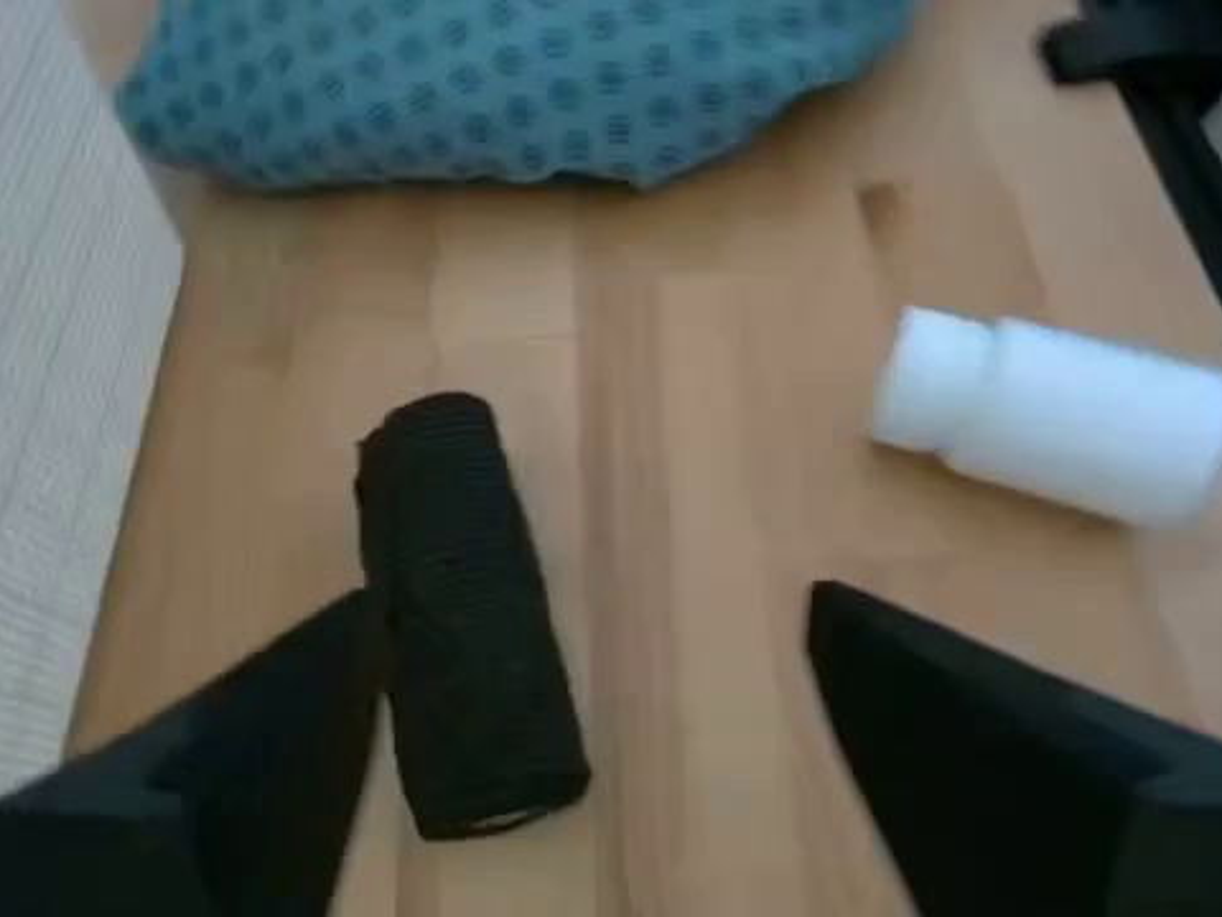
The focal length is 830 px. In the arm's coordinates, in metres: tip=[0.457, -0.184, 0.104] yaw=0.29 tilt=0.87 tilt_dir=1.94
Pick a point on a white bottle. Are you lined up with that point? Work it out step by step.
White bottle: pixel (1052, 406)
Going straight down, the gripper lands at: (596, 753)
Gap right in the picture ≈ 0.105 m
Gap up in the picture ≈ 0.064 m
Picture right, in the arm's axes = (cos(yaw), sin(yaw)) = (cos(0.29), sin(0.29)) = (0.958, 0.286)
Picture up, in the arm's axes = (-sin(yaw), cos(yaw)) = (-0.286, 0.958)
Move = gap right * picture right + gap up * picture up = 0.105 * (0.958, 0.286) + 0.064 * (-0.286, 0.958) = (0.082, 0.091) m
New position = tip + move = (0.457, -0.184) + (0.082, 0.091) = (0.539, -0.093) m
Length of the move = sqrt(0.082^2 + 0.091^2) = 0.122 m
Lined up (within 0.02 m)? 0.122 >= 0.02, so no
